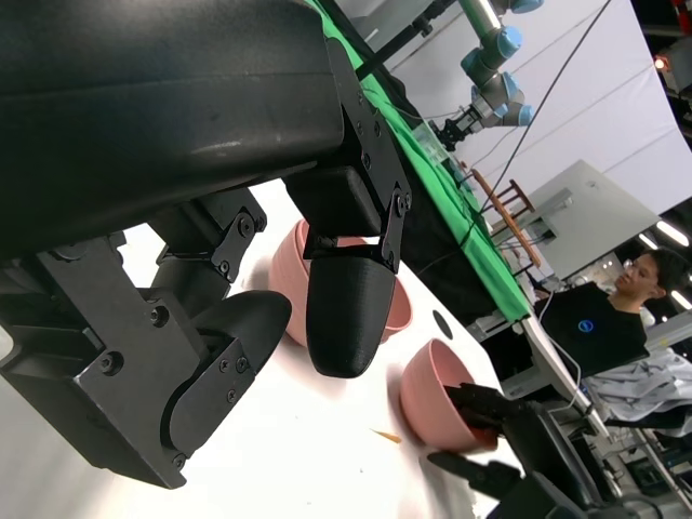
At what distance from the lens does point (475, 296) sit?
1.187 meters

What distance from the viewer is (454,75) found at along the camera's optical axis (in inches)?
73.29

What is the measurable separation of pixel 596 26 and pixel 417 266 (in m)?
1.716

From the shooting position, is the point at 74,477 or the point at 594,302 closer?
the point at 74,477

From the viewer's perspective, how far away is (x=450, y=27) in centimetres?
175.0

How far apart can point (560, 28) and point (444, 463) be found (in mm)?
2238

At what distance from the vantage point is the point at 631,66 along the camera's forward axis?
2.086 meters

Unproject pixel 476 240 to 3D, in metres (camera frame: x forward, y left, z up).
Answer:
(1.130, -0.328, 0.050)

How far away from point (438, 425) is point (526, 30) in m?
2.160

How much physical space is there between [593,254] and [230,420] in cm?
157.4

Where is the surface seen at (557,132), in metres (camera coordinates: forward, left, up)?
(2.245, -1.084, 0.671)

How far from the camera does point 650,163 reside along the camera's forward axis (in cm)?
234.5

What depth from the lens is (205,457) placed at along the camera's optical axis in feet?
0.714

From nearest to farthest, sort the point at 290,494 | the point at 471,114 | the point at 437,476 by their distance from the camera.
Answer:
the point at 290,494 < the point at 437,476 < the point at 471,114

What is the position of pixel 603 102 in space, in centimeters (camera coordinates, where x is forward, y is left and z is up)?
(217.3, -129.0, 80.7)

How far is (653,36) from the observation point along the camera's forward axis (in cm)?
354.7

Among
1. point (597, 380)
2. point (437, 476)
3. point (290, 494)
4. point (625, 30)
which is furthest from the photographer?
point (625, 30)

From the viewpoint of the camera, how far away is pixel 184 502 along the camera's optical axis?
195 mm

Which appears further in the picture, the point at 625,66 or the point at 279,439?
the point at 625,66

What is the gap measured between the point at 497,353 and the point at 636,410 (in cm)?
55.2

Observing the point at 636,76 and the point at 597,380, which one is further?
the point at 636,76

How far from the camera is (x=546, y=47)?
2031mm

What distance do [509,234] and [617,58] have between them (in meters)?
1.249
